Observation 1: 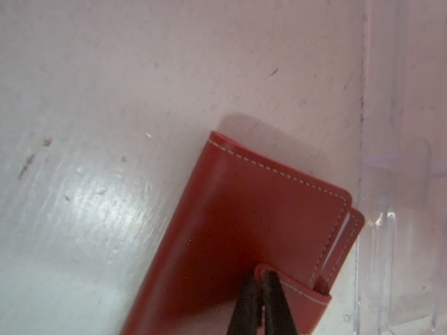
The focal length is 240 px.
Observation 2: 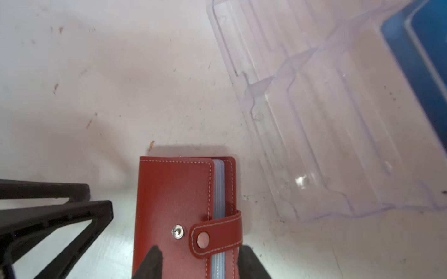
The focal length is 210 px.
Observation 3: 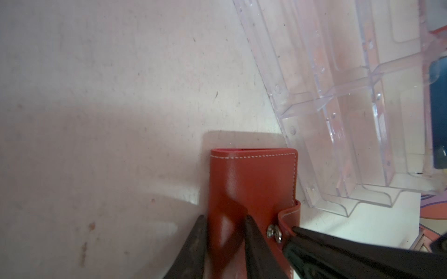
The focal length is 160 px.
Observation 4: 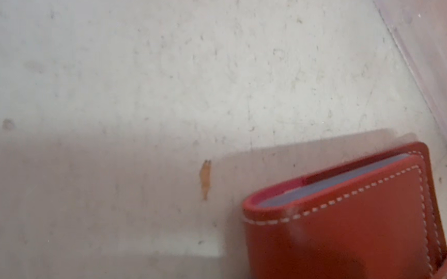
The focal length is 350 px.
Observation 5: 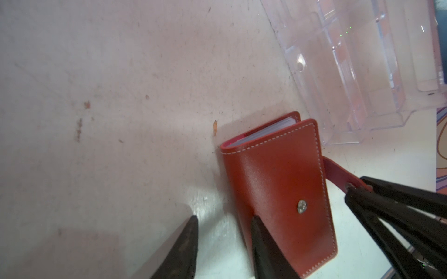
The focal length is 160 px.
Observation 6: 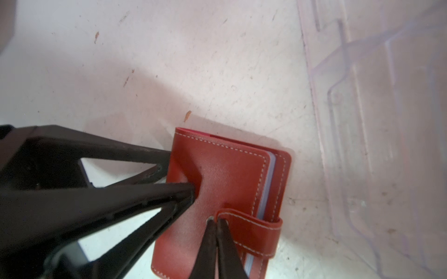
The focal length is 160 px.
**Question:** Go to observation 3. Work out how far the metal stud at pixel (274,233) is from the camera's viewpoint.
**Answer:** 10.5 cm

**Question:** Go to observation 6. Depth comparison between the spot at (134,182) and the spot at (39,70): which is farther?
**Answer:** the spot at (39,70)

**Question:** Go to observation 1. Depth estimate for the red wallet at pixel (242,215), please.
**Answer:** 9.5 cm

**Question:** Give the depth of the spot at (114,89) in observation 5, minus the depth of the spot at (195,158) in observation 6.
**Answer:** -2.9 cm

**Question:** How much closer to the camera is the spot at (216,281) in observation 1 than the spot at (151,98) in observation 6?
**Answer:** 3.3 cm

